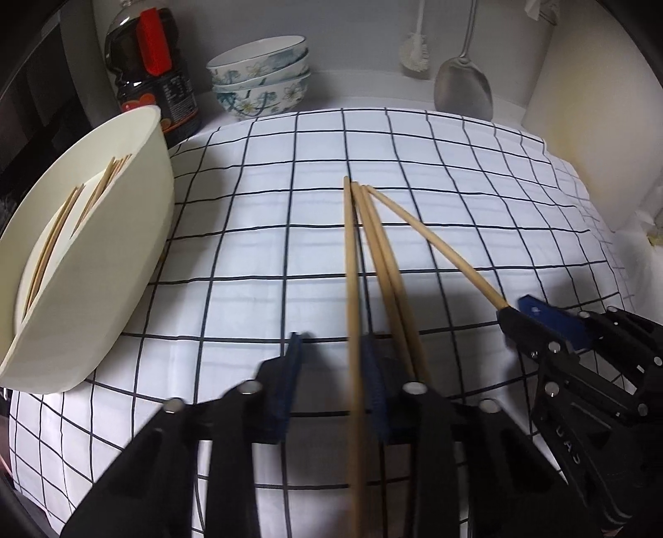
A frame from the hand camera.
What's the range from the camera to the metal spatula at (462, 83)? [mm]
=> It's 214 mm away.
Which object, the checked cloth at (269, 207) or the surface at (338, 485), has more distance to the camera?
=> The checked cloth at (269, 207) is the more distant one.
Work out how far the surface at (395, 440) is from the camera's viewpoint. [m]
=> About 0.06 m from the camera.
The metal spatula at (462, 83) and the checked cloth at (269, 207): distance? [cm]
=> 28 cm
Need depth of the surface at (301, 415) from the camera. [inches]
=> Roughly 4 in.
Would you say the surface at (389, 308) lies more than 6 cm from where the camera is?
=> Yes
